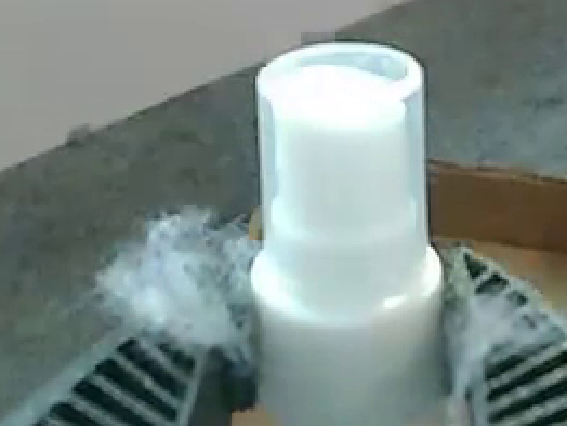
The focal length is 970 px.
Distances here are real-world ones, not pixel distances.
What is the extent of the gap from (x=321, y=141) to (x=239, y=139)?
1.373ft

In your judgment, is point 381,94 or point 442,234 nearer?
point 381,94

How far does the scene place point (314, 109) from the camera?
3.92 inches

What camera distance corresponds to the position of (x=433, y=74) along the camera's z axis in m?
0.551

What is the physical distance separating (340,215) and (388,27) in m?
0.502

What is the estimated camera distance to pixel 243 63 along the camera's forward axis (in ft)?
1.824

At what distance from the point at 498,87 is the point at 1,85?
0.265 m

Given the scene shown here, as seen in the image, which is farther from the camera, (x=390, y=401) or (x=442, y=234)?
(x=442, y=234)

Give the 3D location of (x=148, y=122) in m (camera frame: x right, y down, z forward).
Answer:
(-0.074, -0.050, 0.531)

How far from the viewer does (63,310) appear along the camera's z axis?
0.436m

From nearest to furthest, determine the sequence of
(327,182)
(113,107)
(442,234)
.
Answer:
(327,182) → (442,234) → (113,107)

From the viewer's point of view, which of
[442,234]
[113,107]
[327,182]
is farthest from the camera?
[113,107]

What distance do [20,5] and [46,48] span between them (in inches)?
1.13

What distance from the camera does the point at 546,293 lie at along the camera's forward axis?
42.4 cm

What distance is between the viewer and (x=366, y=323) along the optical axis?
0.109 meters

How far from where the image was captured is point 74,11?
47.6 cm

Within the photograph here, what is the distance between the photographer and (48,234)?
0.472 meters

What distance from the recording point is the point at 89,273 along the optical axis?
0.451 metres

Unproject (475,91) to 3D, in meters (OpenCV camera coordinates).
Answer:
(0.106, -0.067, 0.537)

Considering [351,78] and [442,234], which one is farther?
[442,234]

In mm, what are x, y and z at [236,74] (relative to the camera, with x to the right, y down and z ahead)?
(-27, -80, 558)

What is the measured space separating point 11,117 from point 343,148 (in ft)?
1.377

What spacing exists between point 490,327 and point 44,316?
0.348 metres
